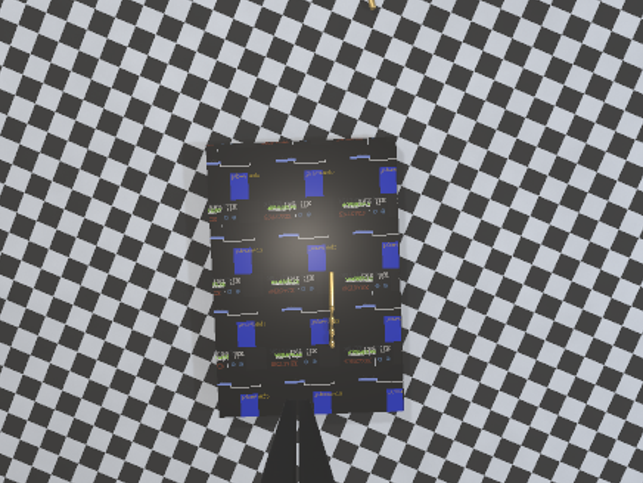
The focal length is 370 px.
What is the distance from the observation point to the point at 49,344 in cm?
25.0

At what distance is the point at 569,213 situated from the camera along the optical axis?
10.55 inches

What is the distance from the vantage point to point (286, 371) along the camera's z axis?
24.9cm

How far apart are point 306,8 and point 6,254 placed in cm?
27.1

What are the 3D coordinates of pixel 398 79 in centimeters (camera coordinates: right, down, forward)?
(5.2, -11.2, 25.9)

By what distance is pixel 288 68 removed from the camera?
255mm

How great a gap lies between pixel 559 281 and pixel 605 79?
0.142m

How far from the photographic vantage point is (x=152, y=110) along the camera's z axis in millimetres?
250

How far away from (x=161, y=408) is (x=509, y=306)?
0.845ft

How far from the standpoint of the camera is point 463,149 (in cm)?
26.3

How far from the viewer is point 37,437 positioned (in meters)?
0.251

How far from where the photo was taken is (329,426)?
26.2 centimetres

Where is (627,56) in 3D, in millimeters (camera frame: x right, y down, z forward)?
(208, -126, 267)
